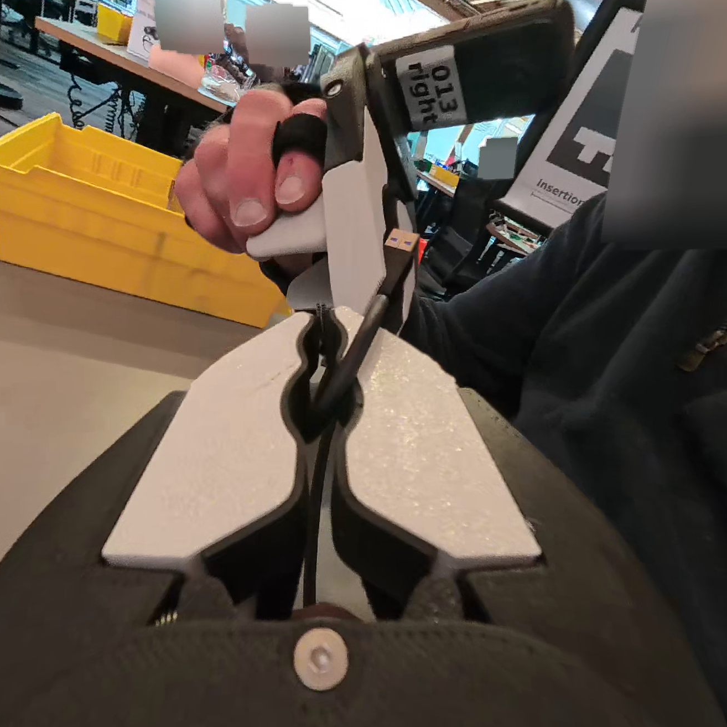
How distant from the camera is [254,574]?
0.229ft

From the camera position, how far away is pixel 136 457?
75mm

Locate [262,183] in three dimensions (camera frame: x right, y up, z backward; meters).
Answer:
(-0.043, 0.075, -0.178)

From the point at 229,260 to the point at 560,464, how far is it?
0.34m

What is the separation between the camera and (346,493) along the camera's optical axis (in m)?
0.07

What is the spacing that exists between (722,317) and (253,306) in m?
0.40

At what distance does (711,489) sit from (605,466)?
0.174 feet

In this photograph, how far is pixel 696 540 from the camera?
0.27 metres

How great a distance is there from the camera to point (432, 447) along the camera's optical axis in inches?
3.23

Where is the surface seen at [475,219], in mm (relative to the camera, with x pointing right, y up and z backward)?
(631, 853, -2651)

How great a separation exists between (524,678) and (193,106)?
6.168 feet

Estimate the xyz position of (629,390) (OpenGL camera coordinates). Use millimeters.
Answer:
(179, -17, -324)

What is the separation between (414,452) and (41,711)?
0.195 ft

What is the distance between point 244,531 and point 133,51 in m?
2.10

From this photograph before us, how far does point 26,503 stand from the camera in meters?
0.23

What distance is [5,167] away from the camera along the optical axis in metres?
0.33

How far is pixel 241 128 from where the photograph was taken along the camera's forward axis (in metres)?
0.18

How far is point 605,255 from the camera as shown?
0.39m
